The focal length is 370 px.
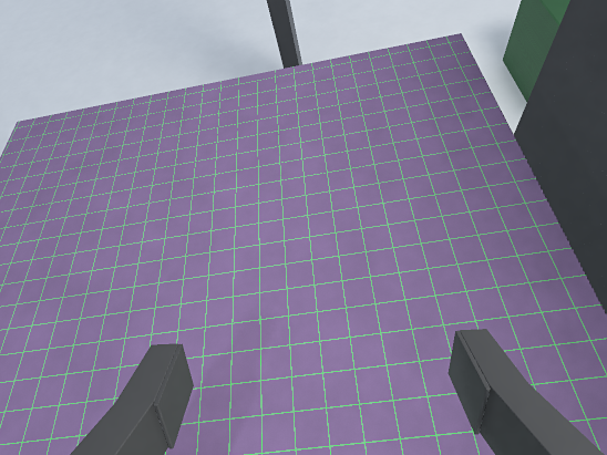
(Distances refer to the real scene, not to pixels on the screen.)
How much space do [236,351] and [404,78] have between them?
45.4 centimetres

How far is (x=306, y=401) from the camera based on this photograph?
0.35 meters

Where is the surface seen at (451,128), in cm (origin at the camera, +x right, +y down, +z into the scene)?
(19.8, -13.2, 49.1)

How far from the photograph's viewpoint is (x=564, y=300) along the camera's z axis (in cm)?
35.5

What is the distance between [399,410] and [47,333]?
0.41 metres

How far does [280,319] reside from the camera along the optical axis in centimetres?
39.7

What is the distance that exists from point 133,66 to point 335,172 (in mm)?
1971

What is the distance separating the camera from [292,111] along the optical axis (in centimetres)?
56.4

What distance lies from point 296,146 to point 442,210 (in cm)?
21.9

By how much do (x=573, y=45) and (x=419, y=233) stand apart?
17.40 inches

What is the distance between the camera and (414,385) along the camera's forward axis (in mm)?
340

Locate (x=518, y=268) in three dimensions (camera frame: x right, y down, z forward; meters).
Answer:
(0.225, 0.043, 0.379)

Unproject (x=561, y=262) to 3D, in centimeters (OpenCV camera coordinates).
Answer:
(26.6, 3.7, 37.4)

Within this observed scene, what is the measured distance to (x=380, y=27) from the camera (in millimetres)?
1822

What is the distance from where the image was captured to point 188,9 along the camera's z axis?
224.0cm

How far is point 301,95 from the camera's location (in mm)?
578

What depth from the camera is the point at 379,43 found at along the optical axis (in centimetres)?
175.7
